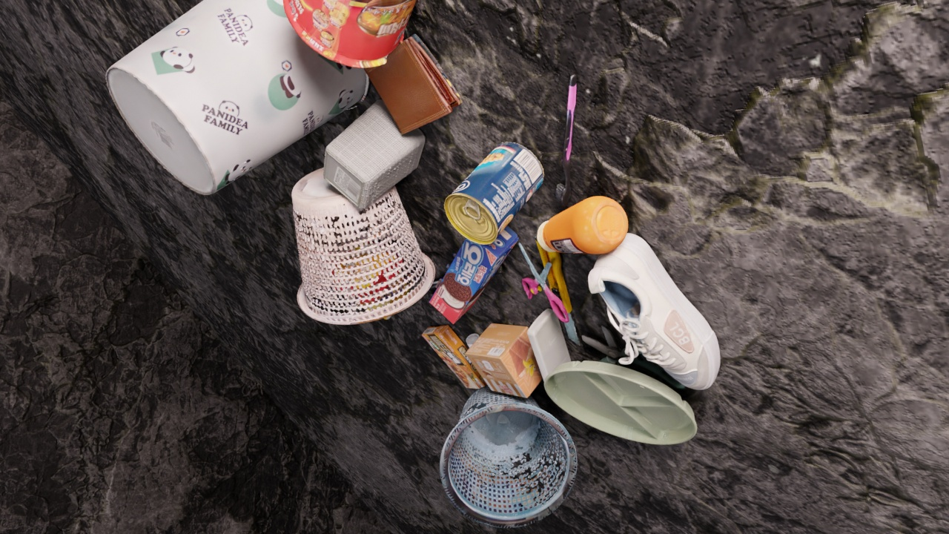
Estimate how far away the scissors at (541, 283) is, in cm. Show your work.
Edge pixels: (518, 243), (568, 322)
Real size across the view ≈ 13.3 cm
Apparent size = √((568 - 518)² + (322 - 243)²) = 93 px
Focal length ≈ 680 px
Depth = focal length × real size / apparent size = 680 × 13.3 / 93 = 97.2 cm
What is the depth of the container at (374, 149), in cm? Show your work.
Edge pixels: (347, 199), (421, 132)
Real size across the view ≈ 13.7 cm
Apparent size = √((421 - 347)² + (199 - 132)²) = 100 px
Depth = focal length × real size / apparent size = 680 × 13.7 / 100 = 93.2 cm
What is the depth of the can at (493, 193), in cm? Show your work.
Edge pixels: (533, 153), (458, 232)
Real size across the view ≈ 13.1 cm
Apparent size = √((533 - 458)² + (232 - 153)²) = 109 px
Depth = focal length × real size / apparent size = 680 × 13.1 / 109 = 81.7 cm
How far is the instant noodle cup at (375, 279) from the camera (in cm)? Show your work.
Edge pixels: (320, 286), (419, 286)
Real size across the view ≈ 18.2 cm
Apparent size = 419 - 320 = 99 px
Depth = focal length × real size / apparent size = 680 × 18.2 / 99 = 125.0 cm
